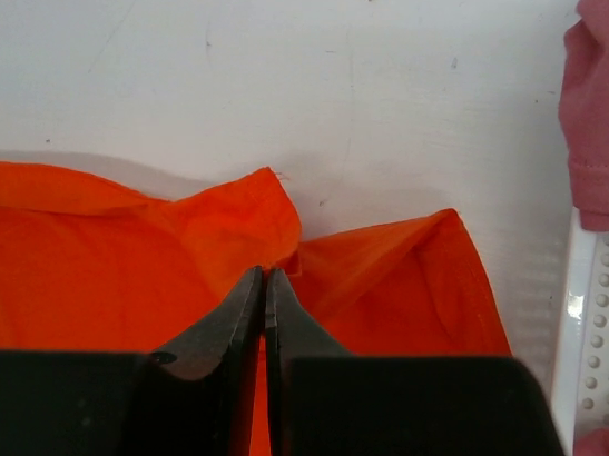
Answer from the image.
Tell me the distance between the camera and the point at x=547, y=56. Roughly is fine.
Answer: 287 millimeters
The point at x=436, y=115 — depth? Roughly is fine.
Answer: 300 millimeters
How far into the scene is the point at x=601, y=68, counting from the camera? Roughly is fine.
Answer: 166 millimeters
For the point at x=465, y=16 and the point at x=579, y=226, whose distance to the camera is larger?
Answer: The point at x=465, y=16
